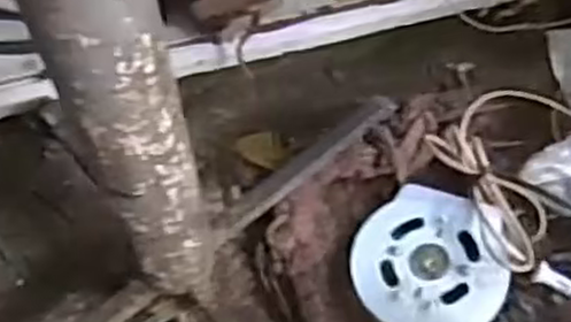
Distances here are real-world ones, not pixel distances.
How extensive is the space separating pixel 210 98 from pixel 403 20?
0.191 m

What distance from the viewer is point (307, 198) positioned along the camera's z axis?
72.1cm

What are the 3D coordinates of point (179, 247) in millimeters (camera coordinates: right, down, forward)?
(-71, 59, 583)

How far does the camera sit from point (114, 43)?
0.372 m

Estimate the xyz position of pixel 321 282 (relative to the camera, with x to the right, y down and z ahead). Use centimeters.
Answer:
(2.9, 9.8, 69.5)

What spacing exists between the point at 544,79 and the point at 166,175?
0.409m

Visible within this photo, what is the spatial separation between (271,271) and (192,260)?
10.2 cm

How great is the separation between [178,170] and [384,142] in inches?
10.42

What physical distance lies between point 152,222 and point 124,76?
0.159 meters

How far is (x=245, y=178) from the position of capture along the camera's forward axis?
2.460ft

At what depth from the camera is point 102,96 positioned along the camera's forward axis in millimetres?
406

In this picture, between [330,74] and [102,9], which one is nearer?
[102,9]

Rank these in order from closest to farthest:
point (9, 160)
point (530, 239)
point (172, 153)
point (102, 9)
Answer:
point (102, 9) → point (172, 153) → point (530, 239) → point (9, 160)

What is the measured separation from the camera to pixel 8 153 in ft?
2.513

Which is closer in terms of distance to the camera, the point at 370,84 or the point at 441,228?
the point at 441,228

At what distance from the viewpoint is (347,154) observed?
0.712 m

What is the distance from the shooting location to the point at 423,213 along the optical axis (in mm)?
705

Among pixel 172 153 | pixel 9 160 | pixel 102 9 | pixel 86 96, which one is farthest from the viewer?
pixel 9 160

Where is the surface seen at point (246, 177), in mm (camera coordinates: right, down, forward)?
(-34, 14, 750)

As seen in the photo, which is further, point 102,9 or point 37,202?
point 37,202

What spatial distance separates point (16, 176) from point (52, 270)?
9.6cm

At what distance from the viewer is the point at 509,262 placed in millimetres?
670

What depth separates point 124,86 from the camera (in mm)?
400
